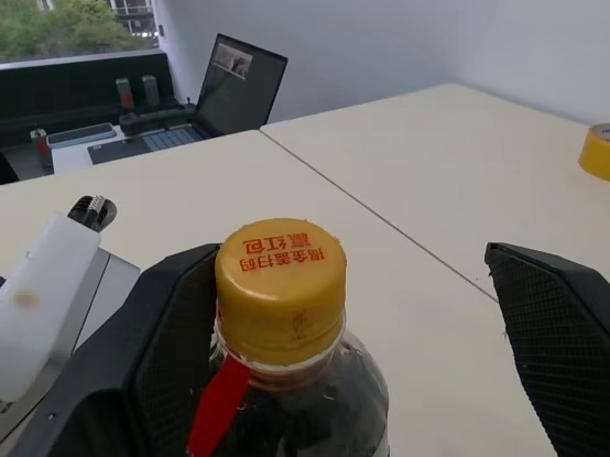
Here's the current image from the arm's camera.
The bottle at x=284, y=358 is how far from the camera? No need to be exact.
9 cm
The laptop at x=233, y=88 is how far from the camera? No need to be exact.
89 cm
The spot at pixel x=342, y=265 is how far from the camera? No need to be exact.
9 cm
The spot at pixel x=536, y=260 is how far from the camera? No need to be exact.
8 cm
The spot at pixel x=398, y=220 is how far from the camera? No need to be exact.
40 cm
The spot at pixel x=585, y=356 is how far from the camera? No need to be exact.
7 cm
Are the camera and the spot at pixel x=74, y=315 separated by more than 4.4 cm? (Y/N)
Y
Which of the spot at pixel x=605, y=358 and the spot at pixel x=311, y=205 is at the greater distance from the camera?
the spot at pixel x=311, y=205
